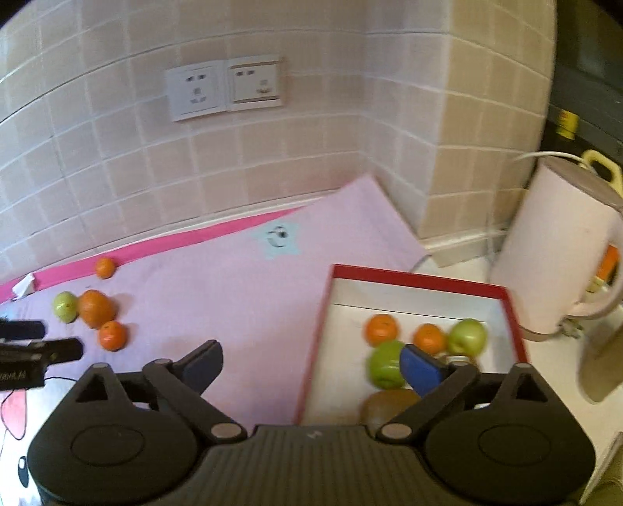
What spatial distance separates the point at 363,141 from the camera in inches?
18.56

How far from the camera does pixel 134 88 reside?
0.956ft

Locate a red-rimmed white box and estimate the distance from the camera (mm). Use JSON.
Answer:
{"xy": [419, 279], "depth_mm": 314}

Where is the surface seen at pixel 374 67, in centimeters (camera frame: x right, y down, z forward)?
(9.8, -33.0, 36.5)

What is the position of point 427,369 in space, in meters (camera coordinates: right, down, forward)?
(0.044, 0.036, 0.102)

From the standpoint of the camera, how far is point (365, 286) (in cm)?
33.6

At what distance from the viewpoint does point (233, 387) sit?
0.286m

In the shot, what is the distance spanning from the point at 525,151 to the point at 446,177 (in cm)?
19.3

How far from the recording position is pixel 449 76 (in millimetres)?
251

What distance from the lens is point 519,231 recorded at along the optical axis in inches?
12.63

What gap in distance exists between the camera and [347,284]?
0.338 meters

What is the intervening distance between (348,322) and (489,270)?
298 mm

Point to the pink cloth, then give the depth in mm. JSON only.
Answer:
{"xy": [241, 296], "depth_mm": 379}

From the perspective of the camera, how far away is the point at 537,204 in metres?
0.279

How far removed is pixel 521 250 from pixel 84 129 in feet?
2.135

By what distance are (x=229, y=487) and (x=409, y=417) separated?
4.4 cm

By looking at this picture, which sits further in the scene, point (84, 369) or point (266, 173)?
point (266, 173)

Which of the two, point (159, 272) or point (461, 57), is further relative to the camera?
point (159, 272)

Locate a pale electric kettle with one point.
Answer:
[565,249]

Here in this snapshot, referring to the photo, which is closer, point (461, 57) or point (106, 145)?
point (461, 57)
